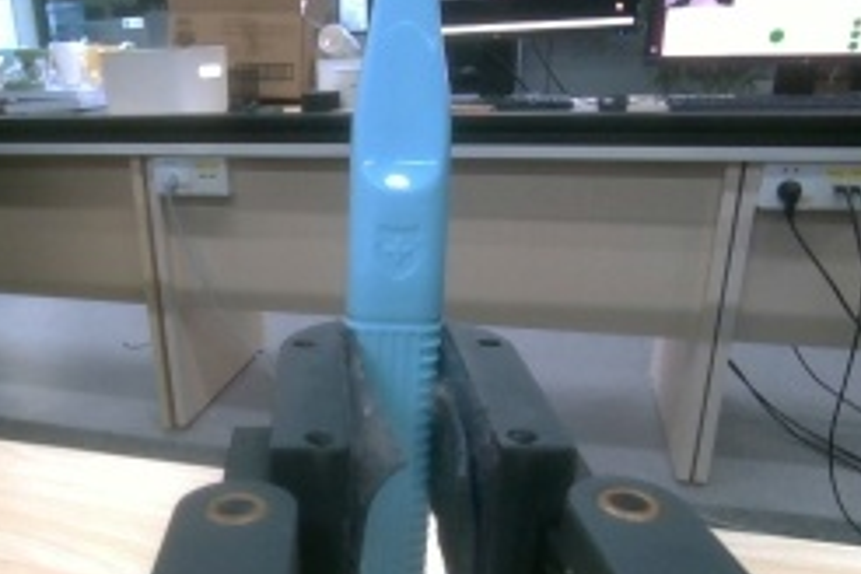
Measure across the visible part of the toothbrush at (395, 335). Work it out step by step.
Actual size: about 1.1 cm
Opposite edges: (355, 334), (439, 337)
Apparent size = sqrt((439 - 355)^2 + (337 - 334)^2) = 84 px
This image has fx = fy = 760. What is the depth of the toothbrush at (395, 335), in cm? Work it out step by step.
Depth = focal length * actual size / apparent size = 760 * 1.1 / 84 = 10.0 cm
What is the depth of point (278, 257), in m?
1.671
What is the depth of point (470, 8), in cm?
184.1
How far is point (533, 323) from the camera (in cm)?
157.2
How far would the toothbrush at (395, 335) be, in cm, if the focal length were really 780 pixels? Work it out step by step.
Depth = focal length * actual size / apparent size = 780 * 1.1 / 84 = 10.2 cm
